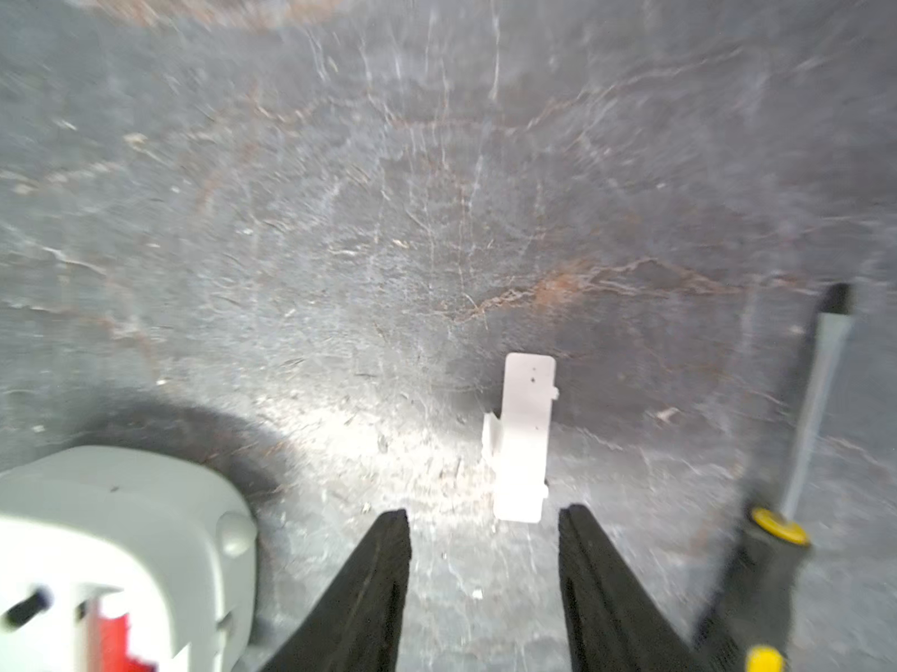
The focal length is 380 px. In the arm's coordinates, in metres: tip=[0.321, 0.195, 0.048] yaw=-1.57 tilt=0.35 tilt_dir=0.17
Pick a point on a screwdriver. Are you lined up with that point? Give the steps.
Screwdriver: at (744, 633)
Going straight down, the gripper lands at: (493, 458)
Gap right in the image ~ 0.083 m
Gap up in the image ~ -0.046 m
Image right, in the arm's axes = (cos(yaw), sin(yaw)) = (cos(-1.57), sin(-1.57)) = (0.001, -1.000)
Image up, in the arm's axes = (-sin(yaw), cos(yaw)) = (1.000, 0.001)
Move = gap right * image right + gap up * image up = 0.083 * (0.001, -1.000) + (-0.046) * (1.000, 0.001) = (-0.046, -0.083) m
Goal = tip + move = (0.321, 0.195) + (-0.046, -0.083) = (0.275, 0.112) m
Length of the move = sqrt((-0.046)**2 + (-0.083)**2) = 0.095 m
Lined up (within 0.02 m)? 0.095 >= 0.02, so no
